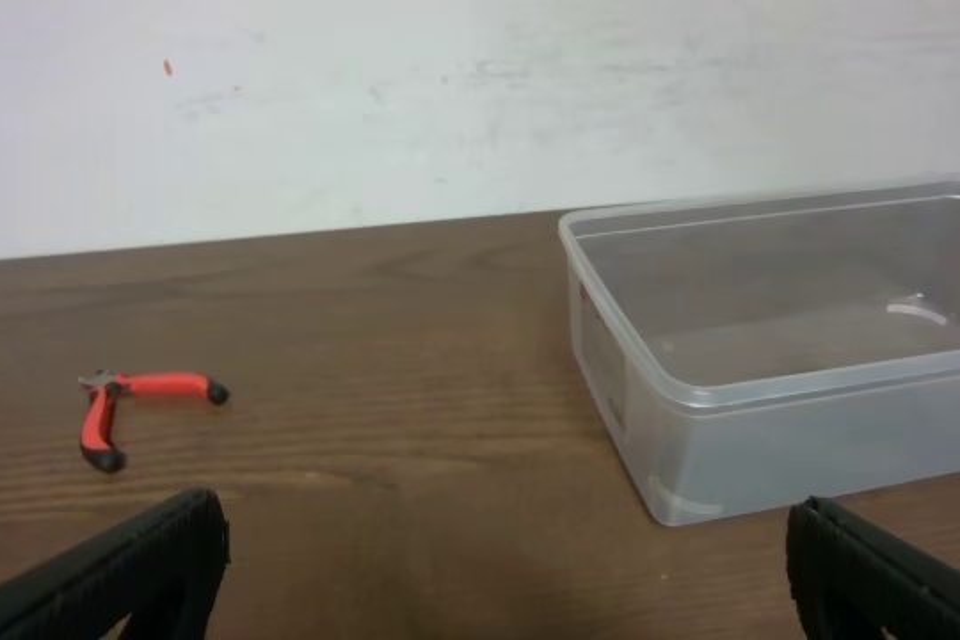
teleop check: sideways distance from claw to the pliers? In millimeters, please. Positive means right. -266
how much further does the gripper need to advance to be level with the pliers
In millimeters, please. 249
